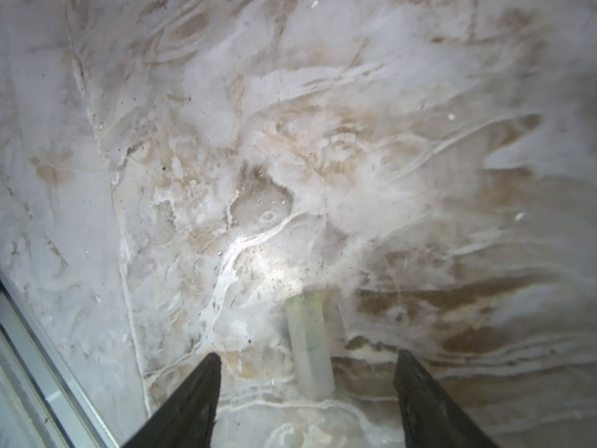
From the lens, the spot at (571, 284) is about eight centimetres away.
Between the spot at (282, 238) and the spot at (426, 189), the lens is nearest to the spot at (426, 189).
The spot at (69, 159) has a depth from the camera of nineteen centimetres.
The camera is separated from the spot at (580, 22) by eight centimetres.
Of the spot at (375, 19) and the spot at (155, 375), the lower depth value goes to the spot at (375, 19).
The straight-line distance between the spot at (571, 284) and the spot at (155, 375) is twenty centimetres.
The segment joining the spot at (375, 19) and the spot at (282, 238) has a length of nine centimetres.
